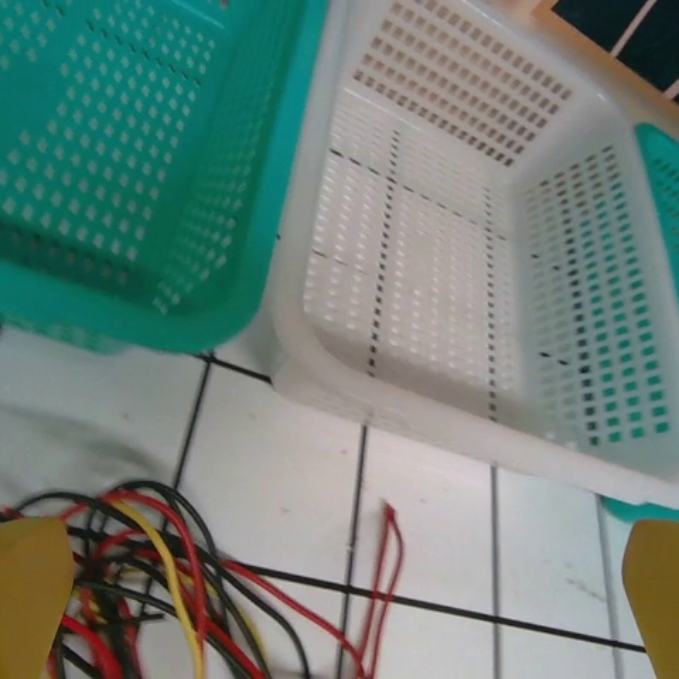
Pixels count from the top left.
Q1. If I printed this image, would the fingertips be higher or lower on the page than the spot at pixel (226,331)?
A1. lower

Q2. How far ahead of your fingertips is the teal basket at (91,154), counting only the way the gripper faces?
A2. approximately 26.3 centimeters

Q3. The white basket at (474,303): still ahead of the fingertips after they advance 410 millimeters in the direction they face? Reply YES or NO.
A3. NO

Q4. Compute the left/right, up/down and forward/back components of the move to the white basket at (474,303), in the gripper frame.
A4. 10.0 centimeters to the right, then 8.9 centimeters down, then 32.3 centimeters forward

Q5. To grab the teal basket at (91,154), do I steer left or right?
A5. left

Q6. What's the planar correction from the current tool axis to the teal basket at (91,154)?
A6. 14.4 centimeters to the left, then 2.7 centimeters up

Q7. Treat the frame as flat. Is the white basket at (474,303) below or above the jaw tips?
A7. above

